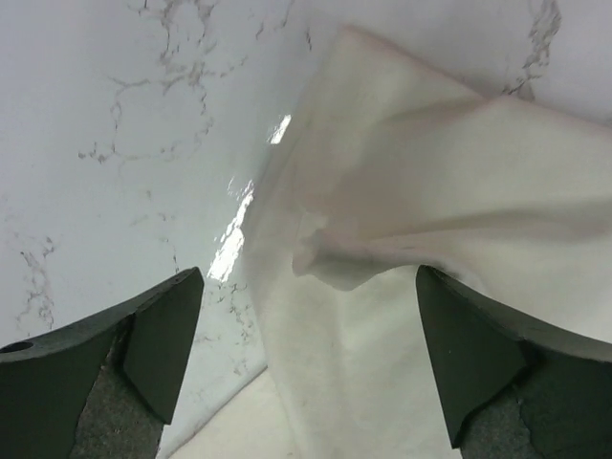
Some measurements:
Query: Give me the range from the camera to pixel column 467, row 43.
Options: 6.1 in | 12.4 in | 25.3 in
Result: 6.1 in
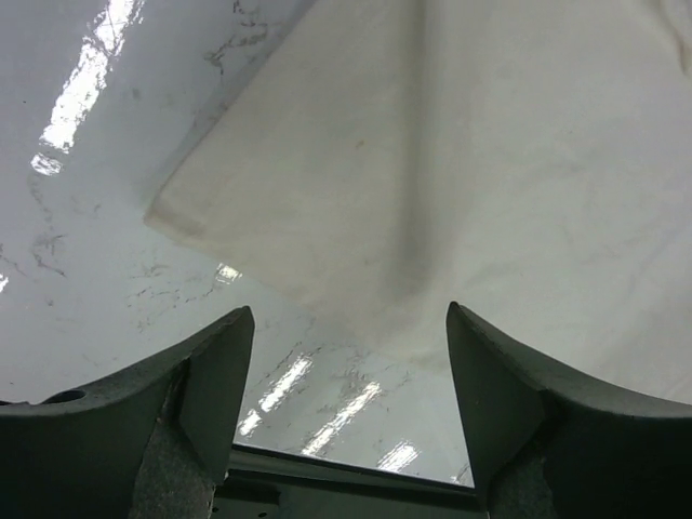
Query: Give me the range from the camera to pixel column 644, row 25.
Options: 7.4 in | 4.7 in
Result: 7.4 in
